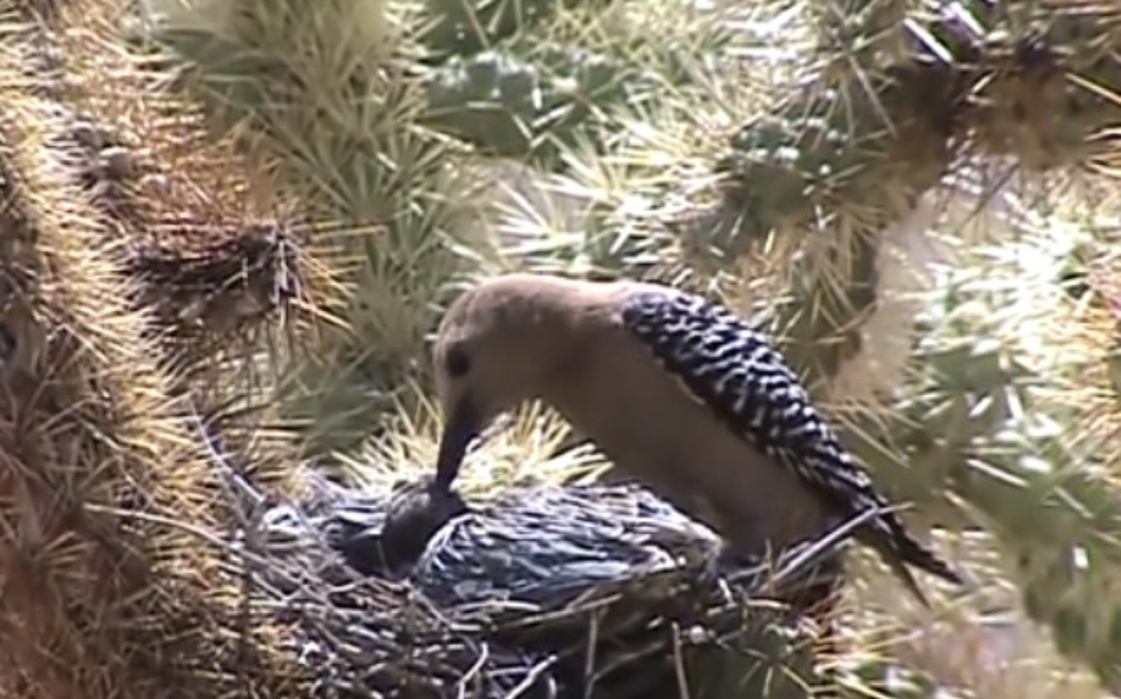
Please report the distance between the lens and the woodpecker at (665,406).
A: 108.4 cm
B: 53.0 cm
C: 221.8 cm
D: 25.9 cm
A
